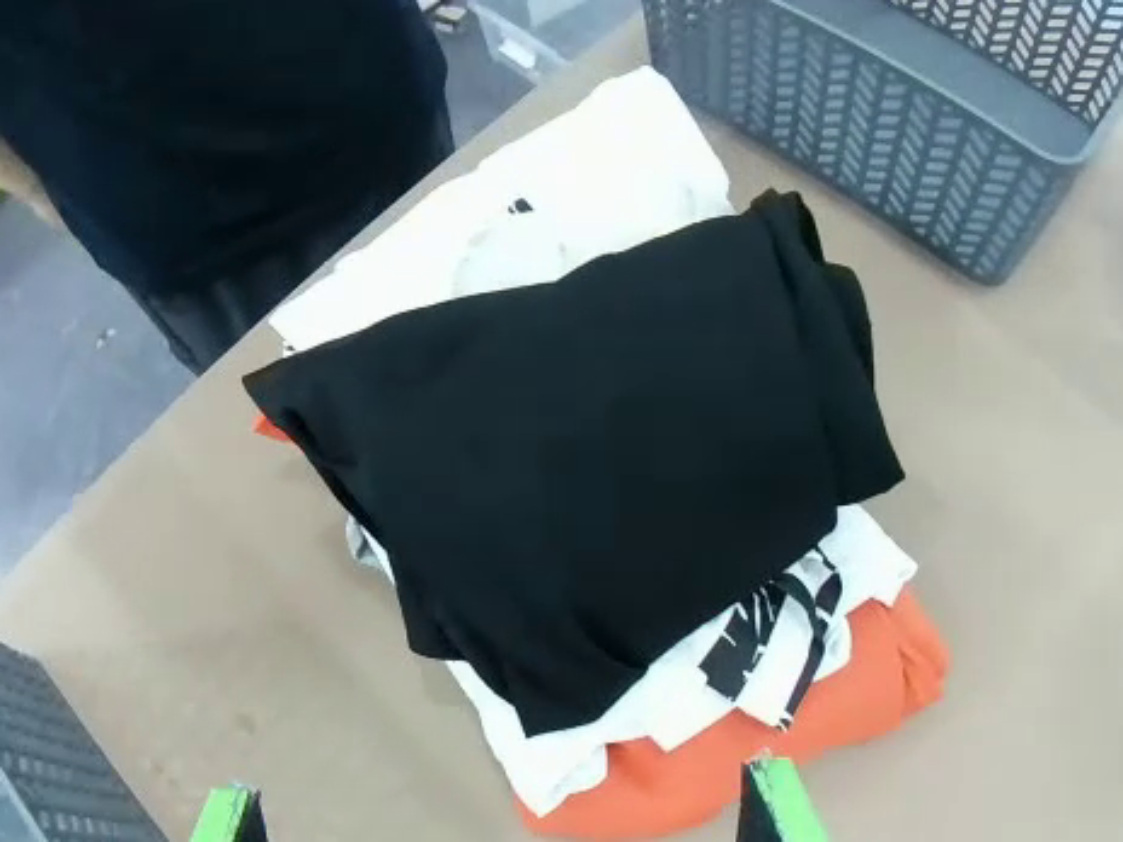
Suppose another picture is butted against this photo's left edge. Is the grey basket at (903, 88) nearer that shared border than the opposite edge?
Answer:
no
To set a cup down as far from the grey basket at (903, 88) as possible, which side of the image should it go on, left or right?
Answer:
left
